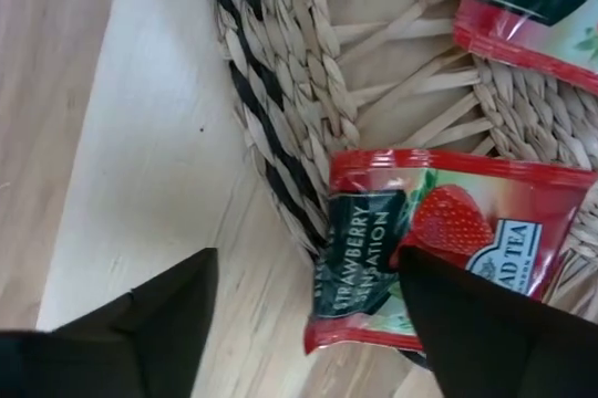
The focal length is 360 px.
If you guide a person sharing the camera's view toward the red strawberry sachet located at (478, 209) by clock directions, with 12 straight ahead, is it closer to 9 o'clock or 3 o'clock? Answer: 3 o'clock
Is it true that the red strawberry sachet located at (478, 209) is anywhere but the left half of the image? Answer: yes
